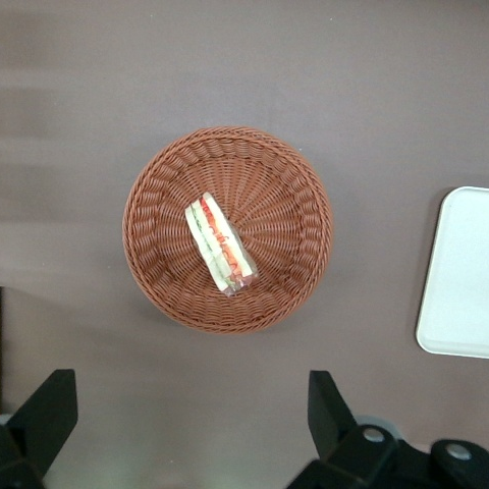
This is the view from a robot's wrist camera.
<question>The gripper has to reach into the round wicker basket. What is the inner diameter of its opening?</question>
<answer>About 10.8 inches.</answer>
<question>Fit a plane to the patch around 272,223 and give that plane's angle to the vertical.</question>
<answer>About 89°.</answer>
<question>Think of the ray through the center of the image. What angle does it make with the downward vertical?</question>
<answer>About 9°.</answer>
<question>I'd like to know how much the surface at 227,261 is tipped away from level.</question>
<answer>About 40°.</answer>
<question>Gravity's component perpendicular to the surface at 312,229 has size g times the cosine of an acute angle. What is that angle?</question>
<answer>About 60°.</answer>
